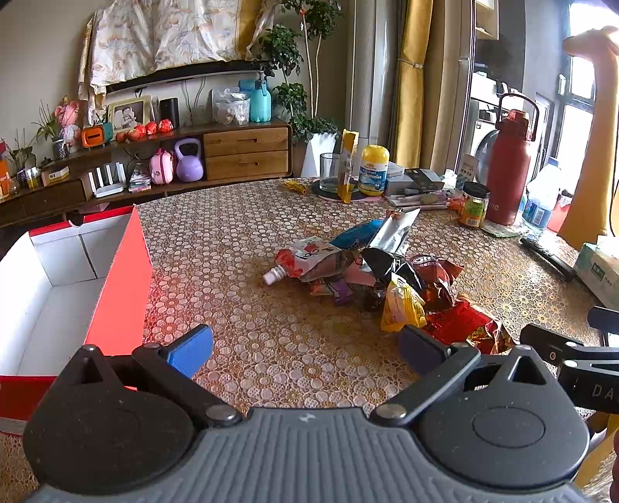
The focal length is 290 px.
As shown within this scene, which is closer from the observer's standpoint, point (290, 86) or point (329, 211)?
point (329, 211)

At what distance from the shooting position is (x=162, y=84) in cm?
146.8

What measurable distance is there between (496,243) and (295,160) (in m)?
1.42

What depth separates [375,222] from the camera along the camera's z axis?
40.7cm

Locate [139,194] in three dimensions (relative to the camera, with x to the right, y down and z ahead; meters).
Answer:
(-1.017, -0.383, 1.517)

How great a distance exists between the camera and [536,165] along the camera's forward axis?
1868 millimetres

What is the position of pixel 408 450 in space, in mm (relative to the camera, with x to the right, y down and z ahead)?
(20, 38, 45)

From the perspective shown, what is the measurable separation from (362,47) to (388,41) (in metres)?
0.16

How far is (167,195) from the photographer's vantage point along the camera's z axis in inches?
68.56

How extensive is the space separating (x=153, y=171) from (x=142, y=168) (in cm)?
14.9

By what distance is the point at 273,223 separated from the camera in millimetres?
518

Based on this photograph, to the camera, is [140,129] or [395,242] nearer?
[395,242]

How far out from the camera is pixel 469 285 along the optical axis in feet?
1.25

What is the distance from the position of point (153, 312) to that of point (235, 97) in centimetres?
151.3

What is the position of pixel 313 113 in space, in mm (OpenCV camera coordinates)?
(37, -914, 1679)

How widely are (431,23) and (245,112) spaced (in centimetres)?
123.7

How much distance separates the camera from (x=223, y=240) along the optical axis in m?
0.47

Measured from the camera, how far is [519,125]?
439mm

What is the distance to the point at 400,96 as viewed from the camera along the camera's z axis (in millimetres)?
1429

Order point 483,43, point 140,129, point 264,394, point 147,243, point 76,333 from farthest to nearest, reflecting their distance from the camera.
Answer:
point 483,43 → point 140,129 → point 147,243 → point 76,333 → point 264,394

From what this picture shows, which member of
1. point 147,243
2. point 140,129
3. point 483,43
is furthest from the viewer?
point 483,43

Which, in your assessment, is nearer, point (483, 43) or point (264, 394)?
point (264, 394)

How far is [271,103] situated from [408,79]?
847 millimetres
